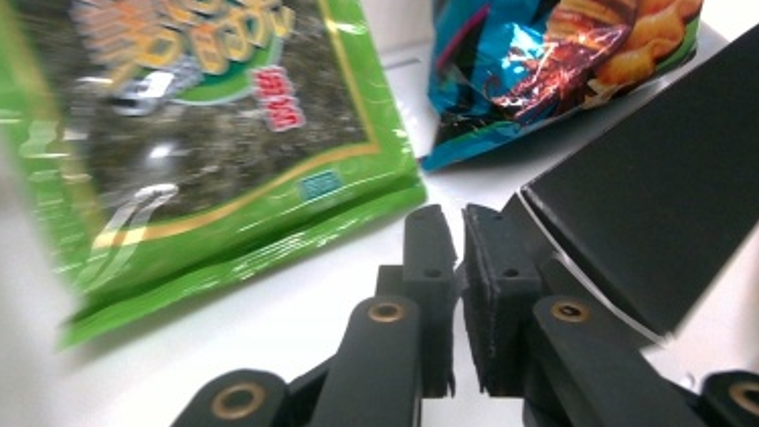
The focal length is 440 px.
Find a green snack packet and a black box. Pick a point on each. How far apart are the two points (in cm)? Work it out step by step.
Green snack packet: at (203, 124), depth: about 12.7 cm
Black box: at (691, 175), depth: about 12.6 cm
Offset across the image: about 14.2 cm
Depth offset = 12.7 - 12.6 = 0.1 cm
Straight-line distance = sqrt(offset across the image^2 + depth offset^2) = sqrt(14.2^2 + 0.1^2) = 14.2 cm
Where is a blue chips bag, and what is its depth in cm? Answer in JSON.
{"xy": [547, 41], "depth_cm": 15.2}
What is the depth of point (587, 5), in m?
0.15
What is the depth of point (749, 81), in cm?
16.3
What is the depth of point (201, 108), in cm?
12.7
